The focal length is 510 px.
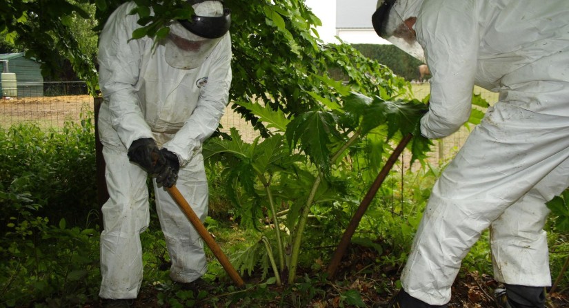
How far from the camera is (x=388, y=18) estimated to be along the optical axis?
2.93 m

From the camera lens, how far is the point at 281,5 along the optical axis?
4109 mm

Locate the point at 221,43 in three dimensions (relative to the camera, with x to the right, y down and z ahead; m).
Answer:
(-0.40, -0.69, 3.19)

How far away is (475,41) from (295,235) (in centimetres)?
165

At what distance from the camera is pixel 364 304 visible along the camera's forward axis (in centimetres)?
297

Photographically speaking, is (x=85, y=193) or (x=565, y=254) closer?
(x=565, y=254)

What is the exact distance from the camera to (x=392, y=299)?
9.33ft

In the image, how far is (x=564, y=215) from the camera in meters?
2.74

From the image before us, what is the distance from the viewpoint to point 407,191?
575 cm

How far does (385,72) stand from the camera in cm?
508

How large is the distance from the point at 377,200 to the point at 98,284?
230 cm

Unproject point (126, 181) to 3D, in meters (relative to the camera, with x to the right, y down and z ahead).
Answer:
(-0.91, 0.16, 2.94)

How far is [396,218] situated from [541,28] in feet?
7.29

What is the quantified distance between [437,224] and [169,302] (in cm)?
170

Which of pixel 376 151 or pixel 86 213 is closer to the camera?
pixel 376 151

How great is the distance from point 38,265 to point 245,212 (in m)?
1.51

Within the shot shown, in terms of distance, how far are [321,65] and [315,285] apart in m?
2.12

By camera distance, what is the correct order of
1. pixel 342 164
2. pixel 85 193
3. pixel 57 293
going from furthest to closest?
pixel 85 193 → pixel 342 164 → pixel 57 293

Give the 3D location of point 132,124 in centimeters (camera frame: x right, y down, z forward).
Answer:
(-83, -16, 280)

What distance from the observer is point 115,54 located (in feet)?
9.50

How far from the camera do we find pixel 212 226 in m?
5.11

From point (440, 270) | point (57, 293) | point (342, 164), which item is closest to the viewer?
point (440, 270)

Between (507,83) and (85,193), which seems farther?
(85,193)
